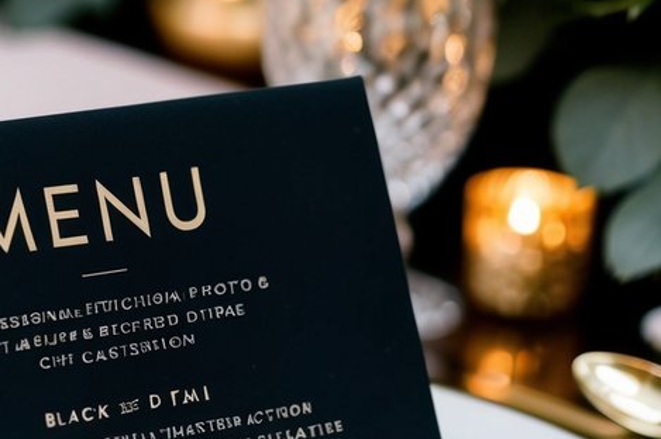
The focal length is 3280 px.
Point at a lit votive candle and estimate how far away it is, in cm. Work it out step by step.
Pixel: (526, 241)
Opposite edges: (520, 317), (530, 168)
Apparent size = √((530 - 520)² + (317 - 168)²) = 149 px
Physical size ≈ 5.5 cm
Distance = focal length × physical size / apparent size = 3280 × 5.5 / 149 = 121.1 cm
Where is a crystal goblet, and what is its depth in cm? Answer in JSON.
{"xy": [389, 30], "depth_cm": 116.4}
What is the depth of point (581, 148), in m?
1.172
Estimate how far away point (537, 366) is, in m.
1.160
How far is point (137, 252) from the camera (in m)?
0.940
